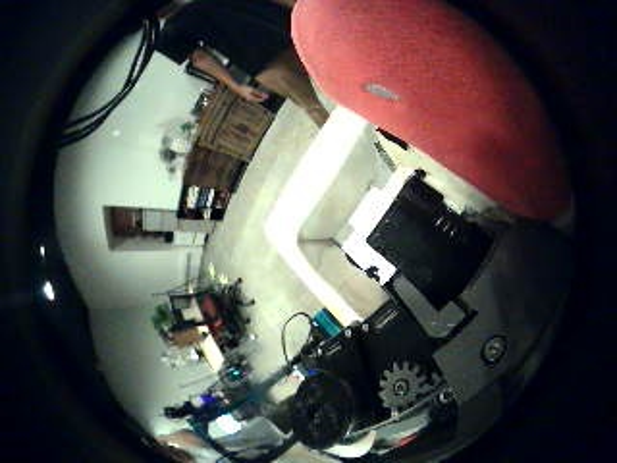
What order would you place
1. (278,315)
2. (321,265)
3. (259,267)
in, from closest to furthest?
(321,265)
(278,315)
(259,267)

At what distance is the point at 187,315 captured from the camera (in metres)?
1.689

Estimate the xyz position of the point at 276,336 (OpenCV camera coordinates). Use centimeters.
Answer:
(-39.5, 140.3, 155.3)

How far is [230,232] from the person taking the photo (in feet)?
7.191

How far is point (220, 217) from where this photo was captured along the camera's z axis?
239.9 cm

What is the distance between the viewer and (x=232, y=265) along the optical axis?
2.123 m

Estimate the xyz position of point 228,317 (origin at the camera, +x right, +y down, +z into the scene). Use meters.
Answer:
(-1.318, 1.504, 1.975)

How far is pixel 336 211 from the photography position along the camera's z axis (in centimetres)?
28.2

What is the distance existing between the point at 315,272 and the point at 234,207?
2286 millimetres

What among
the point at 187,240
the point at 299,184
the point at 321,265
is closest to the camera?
the point at 321,265

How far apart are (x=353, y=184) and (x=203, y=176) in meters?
2.171

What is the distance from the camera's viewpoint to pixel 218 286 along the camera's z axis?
2.381 m

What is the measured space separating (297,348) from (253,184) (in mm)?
2158

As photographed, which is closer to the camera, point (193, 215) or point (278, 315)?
point (278, 315)

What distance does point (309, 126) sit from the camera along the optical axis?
1348mm

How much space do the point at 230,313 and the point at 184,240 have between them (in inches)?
67.74

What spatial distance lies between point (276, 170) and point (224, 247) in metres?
1.639

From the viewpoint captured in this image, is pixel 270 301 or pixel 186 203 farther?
pixel 186 203

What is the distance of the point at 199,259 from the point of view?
111.88 inches

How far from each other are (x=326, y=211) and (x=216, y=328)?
2.110 m

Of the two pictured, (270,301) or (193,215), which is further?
(193,215)

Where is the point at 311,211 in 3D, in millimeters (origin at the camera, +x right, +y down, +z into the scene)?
(6, -26, 237)

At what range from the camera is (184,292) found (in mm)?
2539
